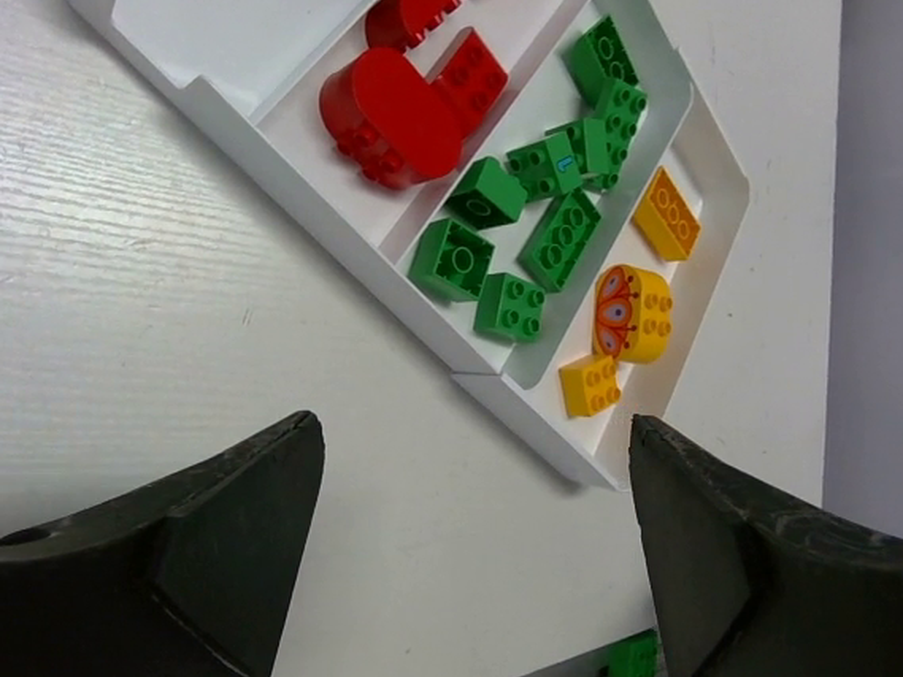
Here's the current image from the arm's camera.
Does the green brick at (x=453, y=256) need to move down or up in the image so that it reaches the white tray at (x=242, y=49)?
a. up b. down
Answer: a
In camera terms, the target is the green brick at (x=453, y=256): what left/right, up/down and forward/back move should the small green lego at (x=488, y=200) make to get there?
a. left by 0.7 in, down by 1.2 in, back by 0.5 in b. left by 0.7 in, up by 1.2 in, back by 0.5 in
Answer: a
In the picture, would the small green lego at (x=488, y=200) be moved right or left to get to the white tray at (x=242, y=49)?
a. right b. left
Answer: b
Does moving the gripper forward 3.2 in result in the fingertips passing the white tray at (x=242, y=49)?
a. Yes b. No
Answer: b
